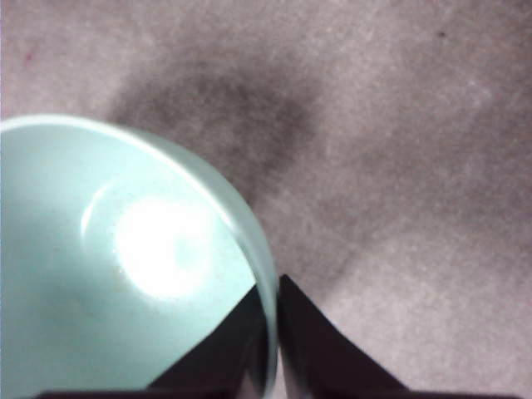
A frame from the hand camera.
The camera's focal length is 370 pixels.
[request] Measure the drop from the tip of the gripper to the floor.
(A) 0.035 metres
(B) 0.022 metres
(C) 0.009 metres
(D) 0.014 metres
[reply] (A) 0.035 metres
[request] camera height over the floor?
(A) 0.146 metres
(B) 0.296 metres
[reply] (A) 0.146 metres
